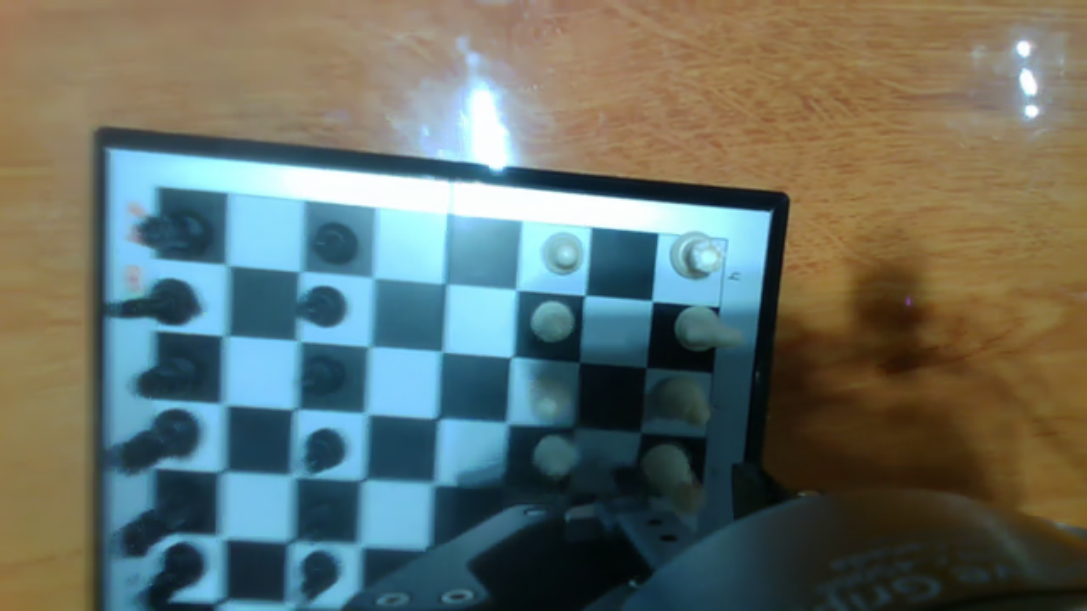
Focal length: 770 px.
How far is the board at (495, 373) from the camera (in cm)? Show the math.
True span ≈ 21.6 cm
Endpoints: (97, 369), (766, 376)
Span in pixels = √((766 - 97)² + (376 - 369)²) = 669 px
Distance from the camera = focal length × true span / span in pixels = 770 × 21.6 / 669 = 24.9 cm
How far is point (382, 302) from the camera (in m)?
0.245
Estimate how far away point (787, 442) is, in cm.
27.4
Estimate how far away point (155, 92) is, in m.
0.247
